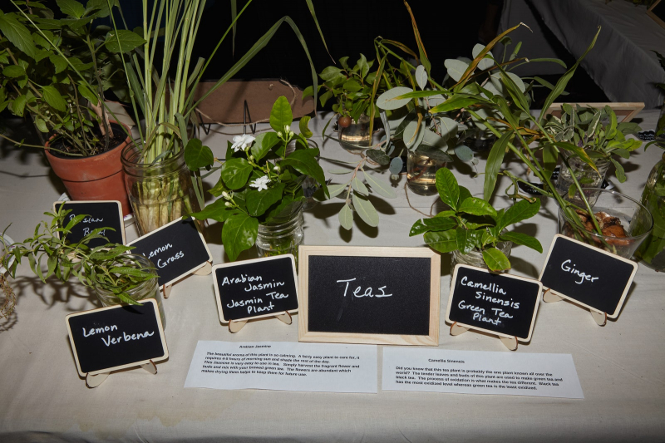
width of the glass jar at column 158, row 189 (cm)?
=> 9.2 cm
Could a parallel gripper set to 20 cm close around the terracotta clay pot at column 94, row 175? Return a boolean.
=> True
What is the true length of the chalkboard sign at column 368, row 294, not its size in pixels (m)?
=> 0.170 m
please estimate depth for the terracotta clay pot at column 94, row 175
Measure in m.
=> 0.853 m
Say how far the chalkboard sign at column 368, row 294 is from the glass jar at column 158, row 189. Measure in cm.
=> 32.1 cm
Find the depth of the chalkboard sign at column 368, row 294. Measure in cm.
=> 74.8 cm
